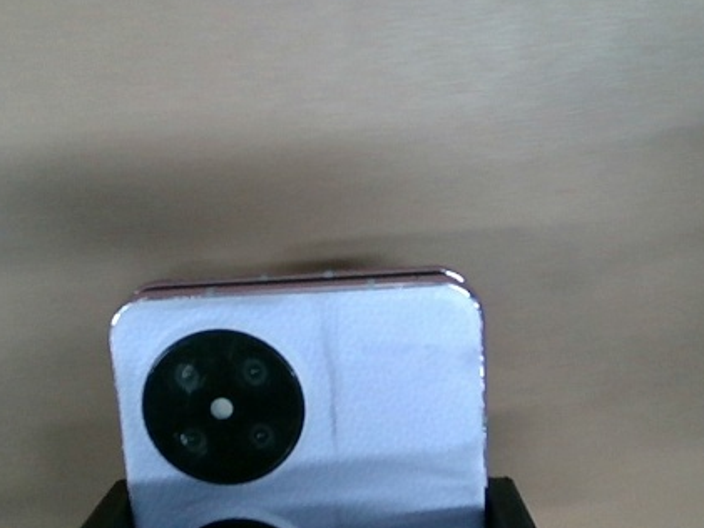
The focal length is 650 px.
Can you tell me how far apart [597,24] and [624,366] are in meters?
0.096

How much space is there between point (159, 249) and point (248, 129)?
4.0 centimetres

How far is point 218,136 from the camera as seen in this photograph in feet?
0.551

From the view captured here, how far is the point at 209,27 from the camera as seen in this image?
162 millimetres

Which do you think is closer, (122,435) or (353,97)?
(122,435)

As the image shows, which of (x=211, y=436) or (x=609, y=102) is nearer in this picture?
(x=211, y=436)

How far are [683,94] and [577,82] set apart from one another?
2.9cm

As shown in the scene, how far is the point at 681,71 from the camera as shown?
16.9 centimetres

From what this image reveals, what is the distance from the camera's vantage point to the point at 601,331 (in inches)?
7.27

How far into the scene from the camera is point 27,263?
6.81 inches

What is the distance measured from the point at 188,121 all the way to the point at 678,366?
155 millimetres

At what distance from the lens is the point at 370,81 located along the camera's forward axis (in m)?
0.166

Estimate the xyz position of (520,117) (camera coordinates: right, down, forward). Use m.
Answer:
(0.045, -0.039, 0.170)

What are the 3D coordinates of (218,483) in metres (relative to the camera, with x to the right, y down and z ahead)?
(-0.026, 0.043, 0.127)

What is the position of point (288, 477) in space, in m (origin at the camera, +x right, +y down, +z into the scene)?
(-0.013, 0.042, 0.129)

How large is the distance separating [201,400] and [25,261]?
8.0 centimetres

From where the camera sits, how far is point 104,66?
0.163 metres

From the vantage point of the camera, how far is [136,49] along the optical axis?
16.2cm

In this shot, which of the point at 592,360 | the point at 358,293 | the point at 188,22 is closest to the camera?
the point at 358,293

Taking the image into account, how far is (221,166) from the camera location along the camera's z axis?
170 mm

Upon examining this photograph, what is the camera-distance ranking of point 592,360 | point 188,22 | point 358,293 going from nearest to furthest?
point 358,293
point 188,22
point 592,360

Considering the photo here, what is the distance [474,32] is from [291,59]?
0.047m

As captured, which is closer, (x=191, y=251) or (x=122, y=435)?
(x=122, y=435)
